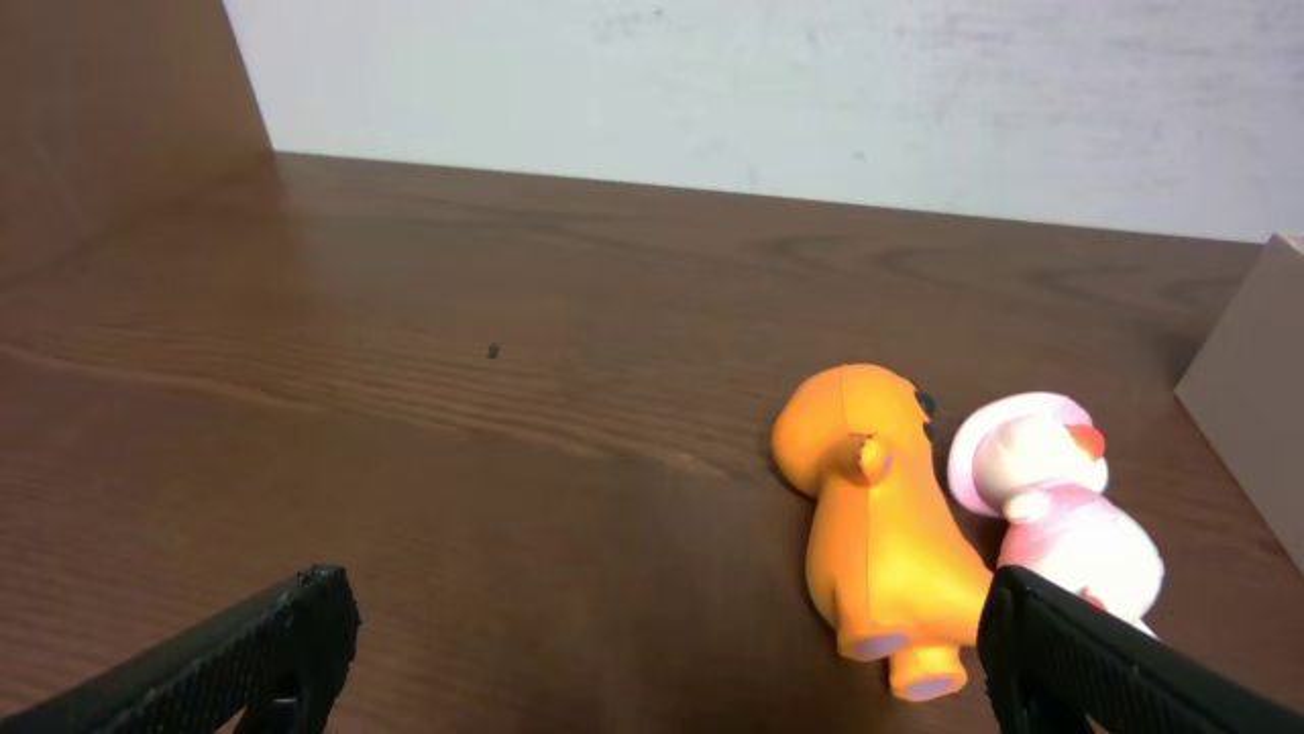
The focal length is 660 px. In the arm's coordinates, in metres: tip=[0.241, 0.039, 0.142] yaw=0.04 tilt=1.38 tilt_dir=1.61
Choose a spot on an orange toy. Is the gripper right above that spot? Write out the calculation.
Orange toy: pixel (899, 578)
Going straight down, the gripper lands: below the picture
Offset right in the picture: about 0.085 m
Offset up in the picture: about 0.081 m
Picture right, in the arm's axes = (cos(yaw), sin(yaw)) = (cos(0.04), sin(0.04)) = (0.999, 0.040)
Picture up, in the arm's axes = (-sin(yaw), cos(yaw)) = (-0.040, 0.999)
Move = offset right * picture right + offset up * picture up = 0.085 * (0.999, 0.040) + 0.081 * (-0.040, 0.999) = (0.082, 0.084) m
New position = tip + move = (0.241, 0.039) + (0.082, 0.084) = (0.323, 0.123) m
Length of the move = sqrt(0.082^2 + 0.084^2) = 0.117 m
Lined up (within 0.02 m)? 0.117 >= 0.02, so no
